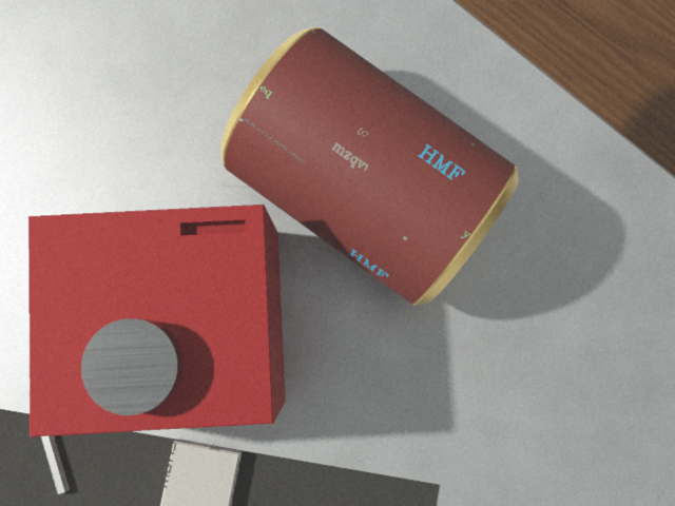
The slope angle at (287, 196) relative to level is 64 deg.
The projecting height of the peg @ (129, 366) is 1.1 cm.
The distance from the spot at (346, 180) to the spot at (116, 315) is 10.0 cm.
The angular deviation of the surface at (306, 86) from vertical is 85 deg.
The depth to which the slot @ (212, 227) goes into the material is 0.5 cm.
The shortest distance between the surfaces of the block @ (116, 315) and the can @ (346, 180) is 0.6 cm.
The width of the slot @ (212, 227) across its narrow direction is 0.5 cm.
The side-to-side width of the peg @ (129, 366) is 3.4 cm.
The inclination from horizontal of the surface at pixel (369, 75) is 45 deg.
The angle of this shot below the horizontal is 84 deg.
